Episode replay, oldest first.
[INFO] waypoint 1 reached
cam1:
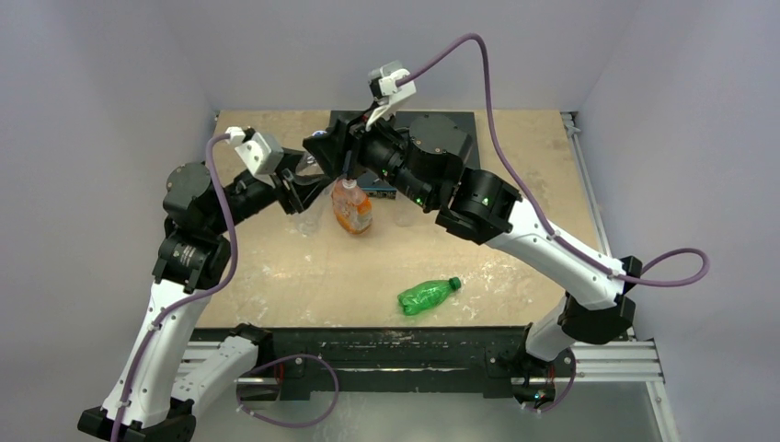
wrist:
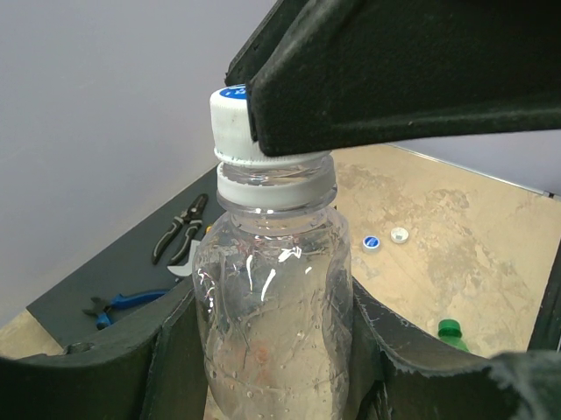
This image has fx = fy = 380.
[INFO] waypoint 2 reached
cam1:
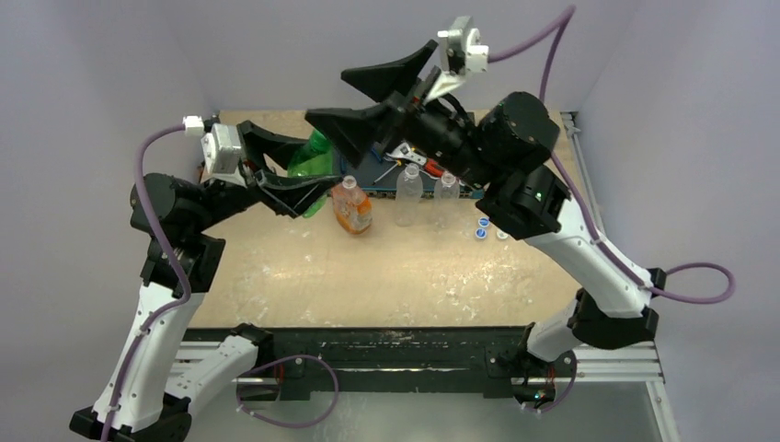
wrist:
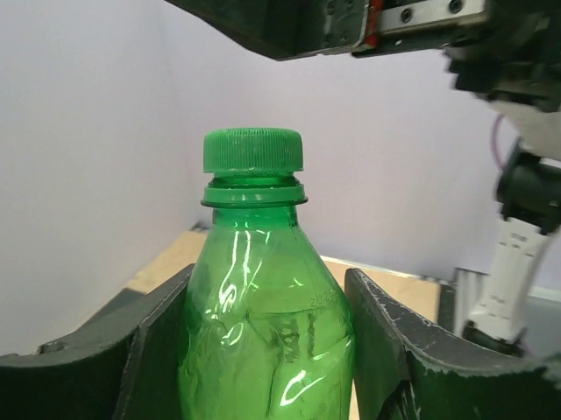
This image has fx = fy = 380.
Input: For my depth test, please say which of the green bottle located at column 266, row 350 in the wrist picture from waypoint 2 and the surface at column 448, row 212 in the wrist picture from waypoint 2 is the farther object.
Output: The surface at column 448, row 212 in the wrist picture from waypoint 2.
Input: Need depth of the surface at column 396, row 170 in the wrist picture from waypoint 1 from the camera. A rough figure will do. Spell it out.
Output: Eighty-two centimetres.
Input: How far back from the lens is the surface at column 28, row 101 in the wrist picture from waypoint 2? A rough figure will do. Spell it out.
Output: Sixty-two centimetres.
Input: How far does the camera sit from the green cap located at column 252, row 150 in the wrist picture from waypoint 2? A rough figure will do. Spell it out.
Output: Ten centimetres.
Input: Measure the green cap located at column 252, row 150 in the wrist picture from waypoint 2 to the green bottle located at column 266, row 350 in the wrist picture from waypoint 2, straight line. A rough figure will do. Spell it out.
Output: Five centimetres.
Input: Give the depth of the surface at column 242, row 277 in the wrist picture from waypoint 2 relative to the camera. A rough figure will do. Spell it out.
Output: Ten centimetres.
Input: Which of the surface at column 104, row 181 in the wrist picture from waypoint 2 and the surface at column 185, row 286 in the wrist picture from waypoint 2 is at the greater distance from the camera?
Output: The surface at column 104, row 181 in the wrist picture from waypoint 2.
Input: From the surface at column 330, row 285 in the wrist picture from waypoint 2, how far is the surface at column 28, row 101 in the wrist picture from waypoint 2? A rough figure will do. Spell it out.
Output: Sixty-eight centimetres.
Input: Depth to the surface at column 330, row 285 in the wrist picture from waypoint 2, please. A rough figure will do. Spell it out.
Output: Eleven centimetres.
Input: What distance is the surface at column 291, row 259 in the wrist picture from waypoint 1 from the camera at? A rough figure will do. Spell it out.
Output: Nine centimetres.
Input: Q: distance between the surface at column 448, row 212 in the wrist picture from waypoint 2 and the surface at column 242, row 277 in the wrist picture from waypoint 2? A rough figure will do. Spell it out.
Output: Eighty-two centimetres.
